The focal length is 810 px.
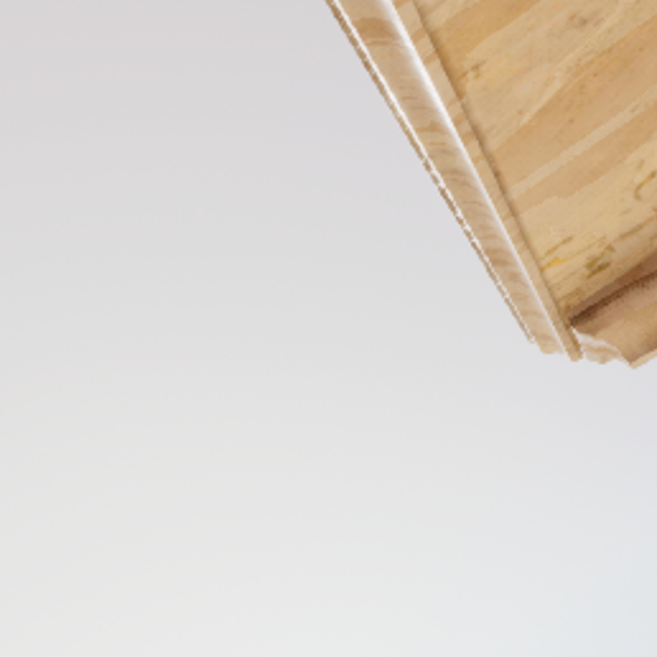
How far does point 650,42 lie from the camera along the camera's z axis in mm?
1508

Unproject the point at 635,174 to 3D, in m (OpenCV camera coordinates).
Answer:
(0.68, -0.32, 1.79)

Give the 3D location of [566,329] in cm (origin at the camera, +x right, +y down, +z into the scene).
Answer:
(67, 1, 223)

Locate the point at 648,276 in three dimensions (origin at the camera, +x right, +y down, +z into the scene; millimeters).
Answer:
(827, -128, 2057)

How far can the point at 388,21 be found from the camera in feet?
4.44

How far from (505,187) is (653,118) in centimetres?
33

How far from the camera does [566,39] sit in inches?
56.4

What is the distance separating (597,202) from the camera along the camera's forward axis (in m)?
1.82

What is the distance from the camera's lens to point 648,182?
1.84m

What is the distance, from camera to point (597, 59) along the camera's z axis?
1493 mm

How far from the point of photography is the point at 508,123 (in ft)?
5.02

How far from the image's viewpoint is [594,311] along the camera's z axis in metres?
2.09

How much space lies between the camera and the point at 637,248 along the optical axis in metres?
2.04

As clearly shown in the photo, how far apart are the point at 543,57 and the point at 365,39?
30 cm
